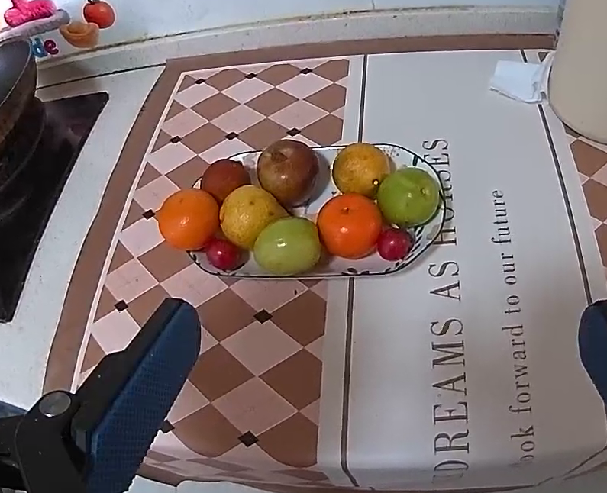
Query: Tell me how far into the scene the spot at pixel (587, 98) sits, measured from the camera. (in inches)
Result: around 17.1 in
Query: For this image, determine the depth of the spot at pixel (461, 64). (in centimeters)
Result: around 58.1 cm
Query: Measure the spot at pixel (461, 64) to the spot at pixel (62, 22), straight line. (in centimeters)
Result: around 66.7 cm
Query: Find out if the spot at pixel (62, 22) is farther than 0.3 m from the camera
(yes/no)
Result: yes
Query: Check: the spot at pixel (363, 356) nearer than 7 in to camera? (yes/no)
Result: no
